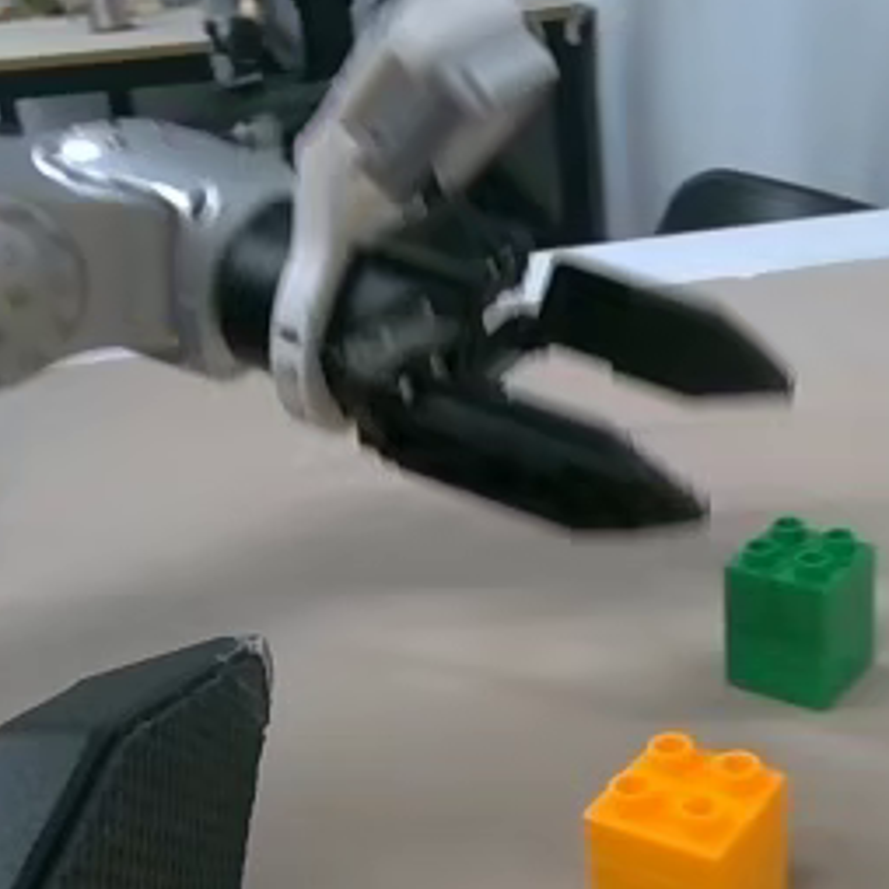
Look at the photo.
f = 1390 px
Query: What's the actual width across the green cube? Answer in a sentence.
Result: It's about 39 millimeters across.
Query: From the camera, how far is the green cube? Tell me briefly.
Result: Estimated at 352 millimeters.
